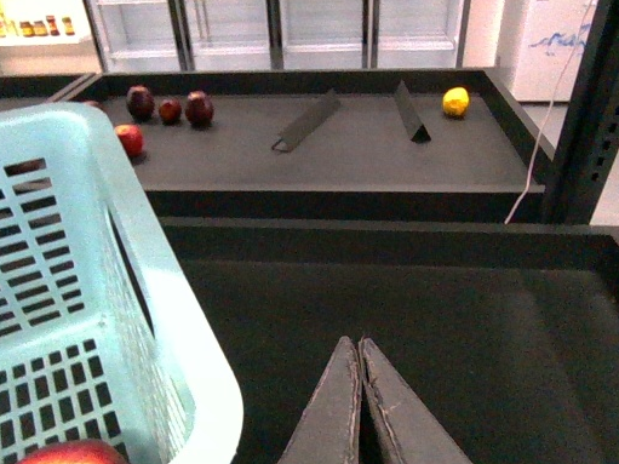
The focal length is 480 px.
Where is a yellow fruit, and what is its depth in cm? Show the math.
Location: (457, 101)
Opposite edges: (455, 87), (455, 119)
Apparent span = 119 - 87 = 32 px
Real span ≈ 8.0 cm
Depth = focal length · real span / apparent span = 480 · 8.0 / 32 = 120.0 cm
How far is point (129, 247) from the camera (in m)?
0.230
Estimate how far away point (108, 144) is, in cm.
28.8
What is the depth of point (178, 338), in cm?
19.0
